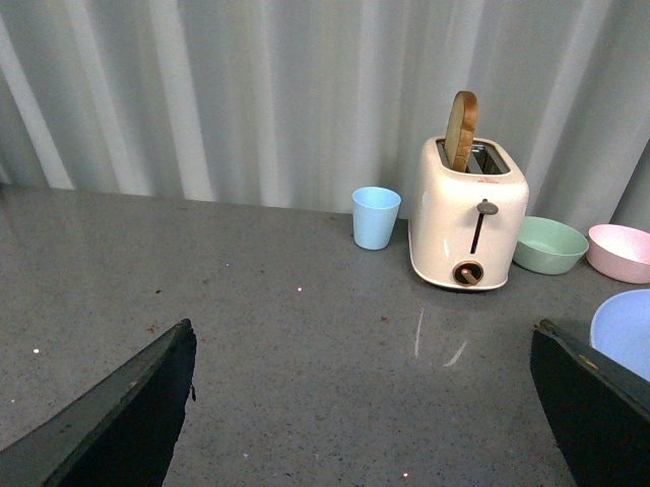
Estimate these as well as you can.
From the camera's viewpoint, the closer of the pink bowl seen at [626, 264] and the cream toaster is the cream toaster.
From one end to the other, the blue cup is roughly 0.105 m.
A grasp on the blue cup requires a jaw opening of about 0.065 m.
